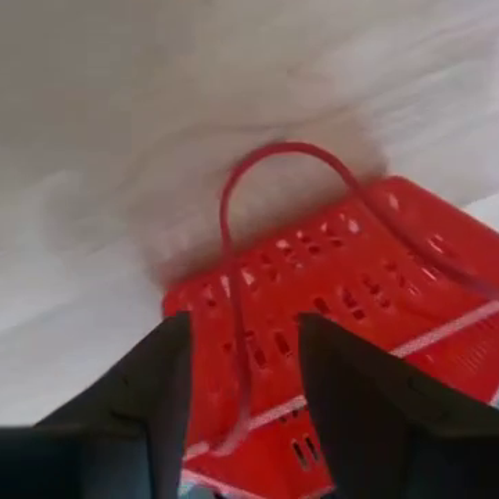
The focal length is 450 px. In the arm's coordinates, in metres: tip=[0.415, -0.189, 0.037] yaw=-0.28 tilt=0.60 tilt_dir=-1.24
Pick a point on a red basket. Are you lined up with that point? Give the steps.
Red basket: pixel (331, 268)
Going straight down, the gripper lands at: (186, 219)
Gap right in the picture: about 0.039 m
Gap up in the picture: about -0.014 m
Picture right, in the arm's axes = (cos(yaw), sin(yaw)) = (cos(-0.28), sin(-0.28)) = (0.961, -0.276)
Picture up, in the arm's axes = (-sin(yaw), cos(yaw)) = (0.276, 0.961)
Move = gap right * picture right + gap up * picture up = 0.039 * (0.961, -0.276) + (-0.014) * (0.276, 0.961) = (0.034, -0.024) m
Target = tip + move = (0.415, -0.189) + (0.034, -0.024) = (0.449, -0.213) m
Distance to move = sqrt(0.034^2 + (-0.024)^2) = 0.042 m
Lined up (within 0.02 m)? 0.042 >= 0.02, so no
